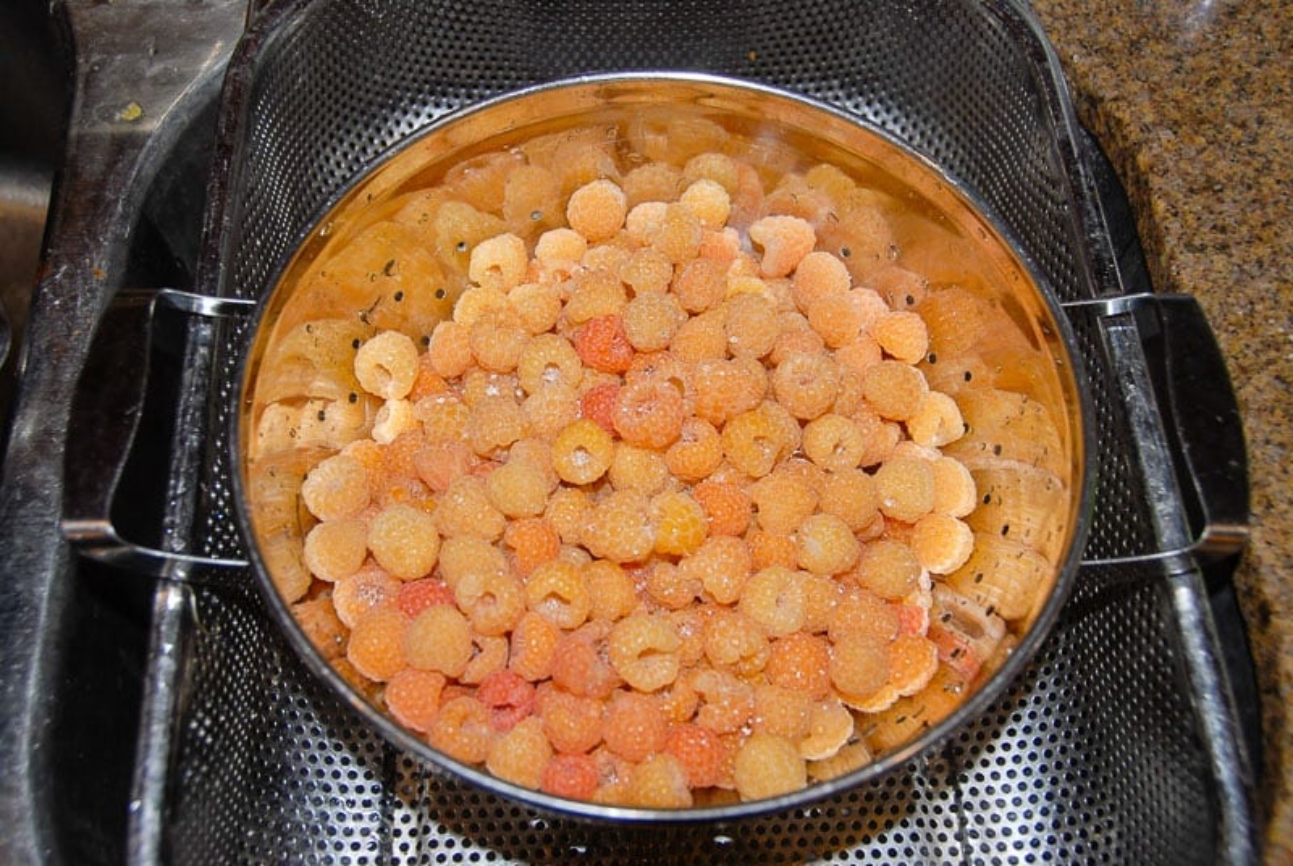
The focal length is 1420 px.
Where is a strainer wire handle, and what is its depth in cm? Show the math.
Location: (120, 430)
Edge pixels: (110, 563), (143, 291)
Apparent span = sqrt((143 - 110)^2 + (563 - 291)^2) = 274 px
Actual span ≈ 7.1 cm
Distance from the camera = focal length * actual span / apparent span = 1420 * 7.1 / 274 = 36.8 cm
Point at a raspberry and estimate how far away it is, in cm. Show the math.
Location: (645, 651)
Edge pixels: (627, 616), (663, 687)
Apparent span = sqrt((663 - 627)^2 + (687 - 616)^2) = 80 px
Actual span ≈ 2.1 cm
Distance from the camera = focal length * actual span / apparent span = 1420 * 2.1 / 80 = 37.3 cm
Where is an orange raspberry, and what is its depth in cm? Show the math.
Location: (379, 643)
Edge pixels: (370, 679), (387, 605)
Apparent span = sqrt((387 - 370)^2 + (679 - 605)^2) = 76 px
Actual span ≈ 2.0 cm
Distance from the camera = focal length * actual span / apparent span = 1420 * 2.0 / 76 = 37.4 cm
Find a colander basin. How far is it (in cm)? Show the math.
Location: (922, 248)
Edge pixels: (262, 312), (1083, 396)
Apparent span = sqrt((1083 - 262)^2 + (396 - 312)^2) = 825 px
Actual span ≈ 23.5 cm
Distance from the camera = focal length * actual span / apparent span = 1420 * 23.5 / 825 = 40.4 cm
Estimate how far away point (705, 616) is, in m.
0.386
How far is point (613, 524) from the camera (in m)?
0.384
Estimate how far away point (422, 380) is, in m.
0.429
